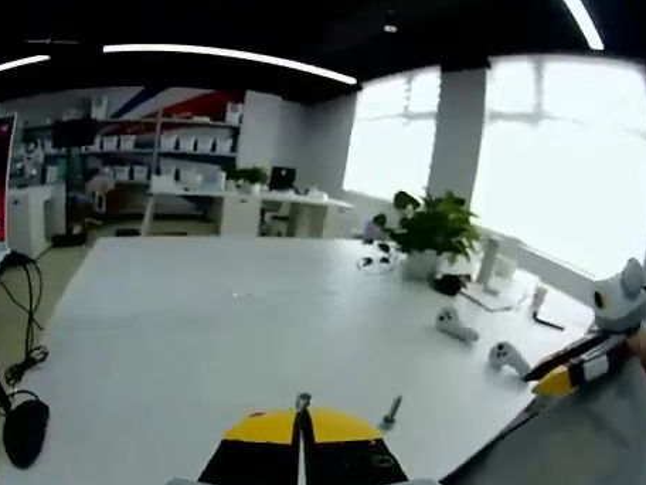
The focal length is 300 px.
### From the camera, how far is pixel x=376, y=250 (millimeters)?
About 1451 mm

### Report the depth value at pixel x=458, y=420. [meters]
About 0.399 m

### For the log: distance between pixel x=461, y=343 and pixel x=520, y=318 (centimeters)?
About 45.5 cm

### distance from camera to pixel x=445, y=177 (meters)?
About 2.815 m

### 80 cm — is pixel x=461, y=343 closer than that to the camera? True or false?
True

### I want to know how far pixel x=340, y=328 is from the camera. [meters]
About 0.653 m

